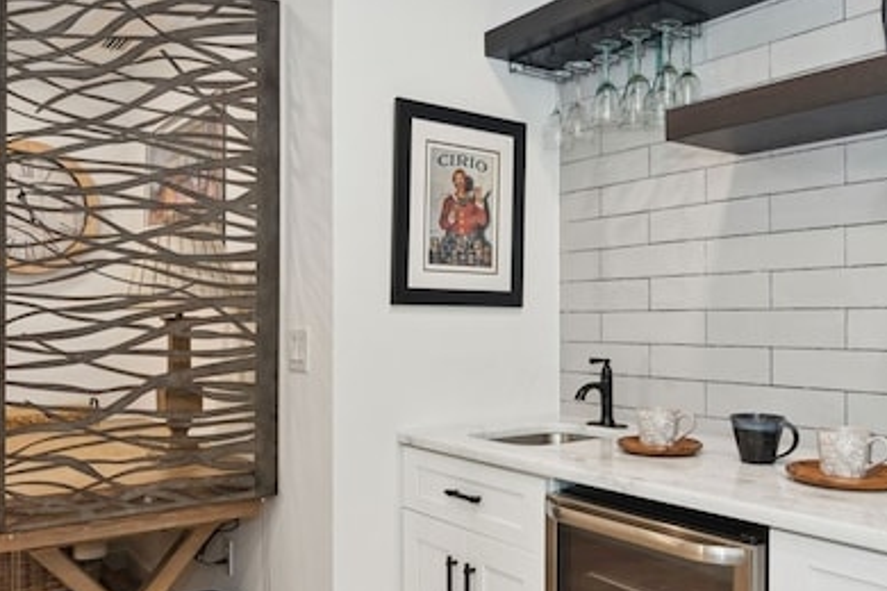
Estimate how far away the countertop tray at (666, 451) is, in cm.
196.7
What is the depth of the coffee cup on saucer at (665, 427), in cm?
196.5
